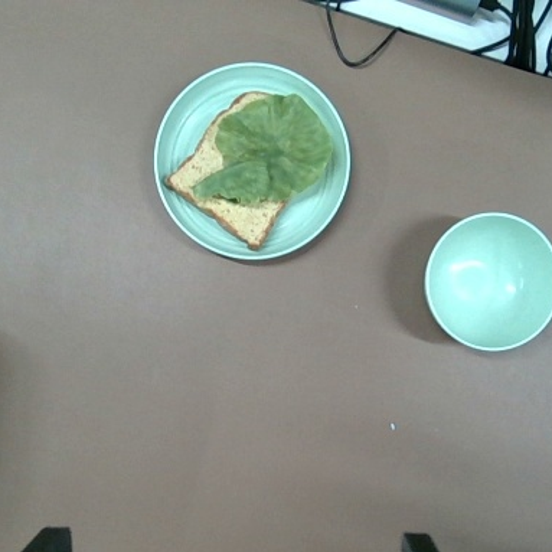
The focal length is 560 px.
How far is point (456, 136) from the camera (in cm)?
59.1
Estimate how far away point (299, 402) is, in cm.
59.9
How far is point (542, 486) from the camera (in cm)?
60.6
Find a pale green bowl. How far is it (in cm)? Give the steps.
Pixel: (493, 274)
Endpoints: (445, 233), (541, 329)
Apparent size = √((541 − 445)² + (329 − 233)²) = 136 px
Actual size ≈ 13.6 cm
Depth = focal length × actual size / apparent size = 560 × 13.6 / 136 = 56.0 cm
